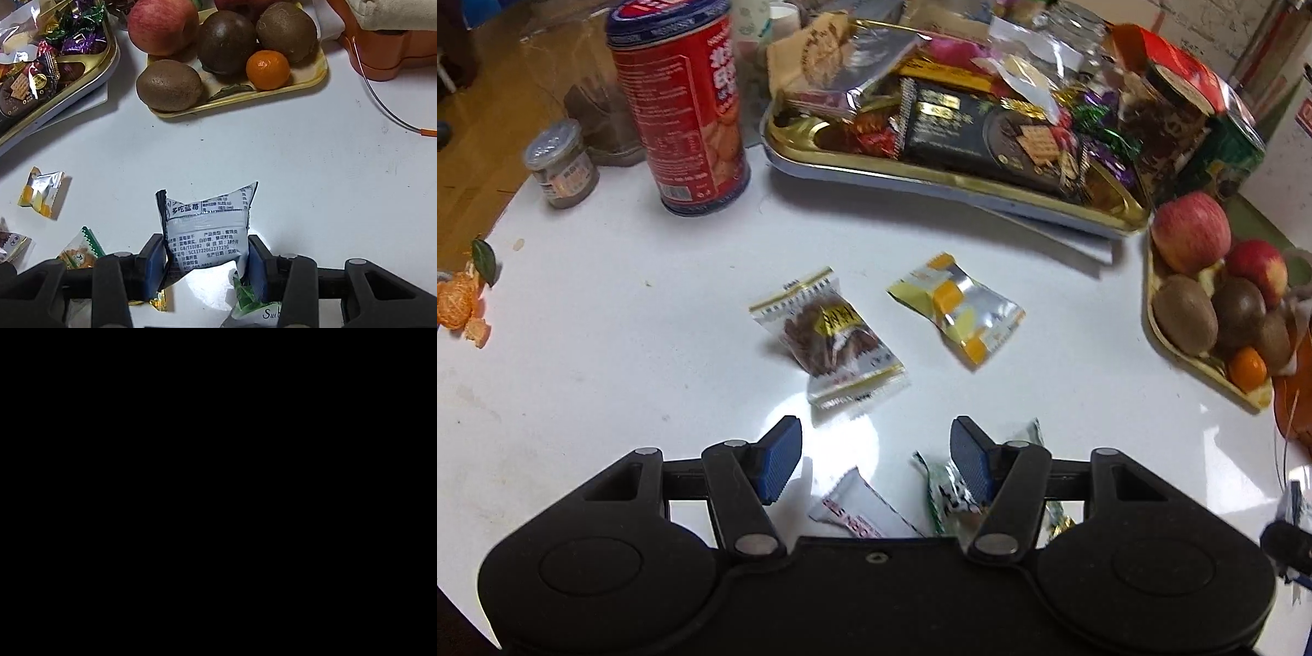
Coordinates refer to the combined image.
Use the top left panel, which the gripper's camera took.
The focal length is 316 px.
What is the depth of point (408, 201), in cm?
22.3
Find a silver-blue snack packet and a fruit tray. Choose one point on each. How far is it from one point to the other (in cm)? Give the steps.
Silver-blue snack packet: at (208, 222), depth ≈ 13.1 cm
Fruit tray: at (320, 73), depth ≈ 27.8 cm
Difference across the image ≈ 15.4 cm
Depth difference = 27.8 − 13.1 = 14.7 cm
Distance = √(difference across the image² + depth difference²) = √(15.4² + 14.7²) = 21.3 cm
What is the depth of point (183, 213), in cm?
13.5
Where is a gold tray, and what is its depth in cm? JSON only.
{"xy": [98, 73], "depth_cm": 31.1}
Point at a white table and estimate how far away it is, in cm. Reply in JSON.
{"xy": [284, 158], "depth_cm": 27.0}
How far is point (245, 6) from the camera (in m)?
0.29
